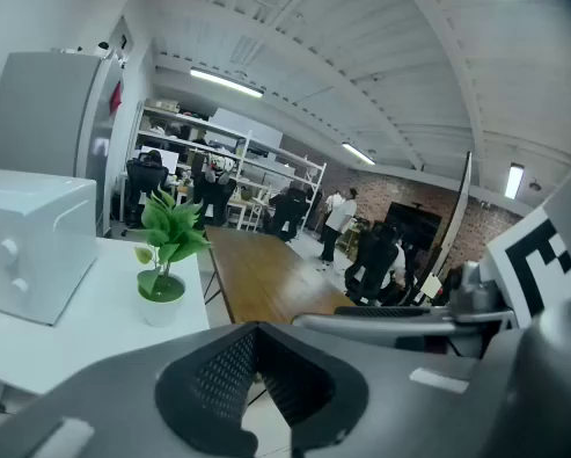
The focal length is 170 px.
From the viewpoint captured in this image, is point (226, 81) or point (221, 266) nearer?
point (221, 266)

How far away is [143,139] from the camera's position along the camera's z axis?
2.29m

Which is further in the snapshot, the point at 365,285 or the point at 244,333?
the point at 365,285

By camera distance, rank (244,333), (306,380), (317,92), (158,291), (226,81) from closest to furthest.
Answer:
(306,380)
(244,333)
(158,291)
(226,81)
(317,92)

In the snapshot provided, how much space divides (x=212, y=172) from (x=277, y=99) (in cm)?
272.0

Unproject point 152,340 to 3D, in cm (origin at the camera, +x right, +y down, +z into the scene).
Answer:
(-26.6, 23.0, 25.4)

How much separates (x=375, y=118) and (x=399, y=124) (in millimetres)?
469

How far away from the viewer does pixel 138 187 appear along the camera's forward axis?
5.279ft

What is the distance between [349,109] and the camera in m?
3.04

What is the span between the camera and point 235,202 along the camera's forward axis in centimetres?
241.8

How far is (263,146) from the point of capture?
3.55 metres

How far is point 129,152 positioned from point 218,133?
1736 millimetres

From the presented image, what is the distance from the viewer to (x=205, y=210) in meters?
1.97

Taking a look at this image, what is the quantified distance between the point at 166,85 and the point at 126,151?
153.9 cm

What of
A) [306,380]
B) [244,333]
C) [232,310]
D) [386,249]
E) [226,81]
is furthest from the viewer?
[226,81]

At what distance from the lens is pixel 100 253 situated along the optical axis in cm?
38.2

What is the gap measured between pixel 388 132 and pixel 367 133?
2.031 ft

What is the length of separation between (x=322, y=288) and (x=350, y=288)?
4.255 feet

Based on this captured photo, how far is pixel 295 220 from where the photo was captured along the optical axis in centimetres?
276.8

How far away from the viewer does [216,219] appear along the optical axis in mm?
2090

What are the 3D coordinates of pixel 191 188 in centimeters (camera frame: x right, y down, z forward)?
(-112.6, -51.1, 191.4)

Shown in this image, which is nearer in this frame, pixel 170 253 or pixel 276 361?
pixel 276 361

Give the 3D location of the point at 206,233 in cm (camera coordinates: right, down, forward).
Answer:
(-45.6, 2.4, 94.9)
